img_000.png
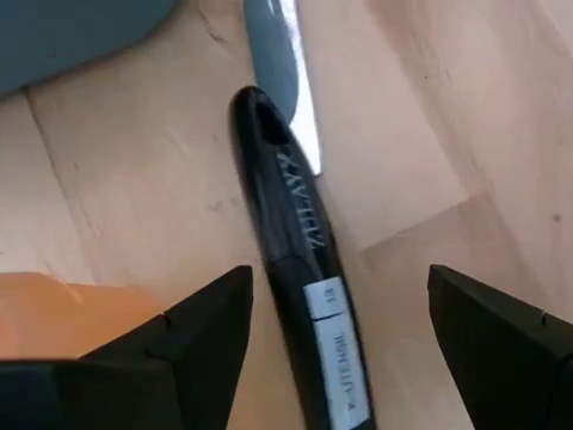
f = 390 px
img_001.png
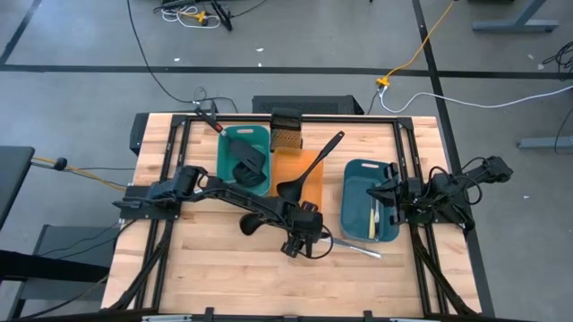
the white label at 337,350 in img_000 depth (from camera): 0.104 meters
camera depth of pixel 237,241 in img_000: 0.133 meters
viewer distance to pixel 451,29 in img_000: 0.126 meters
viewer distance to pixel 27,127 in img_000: 0.151 meters
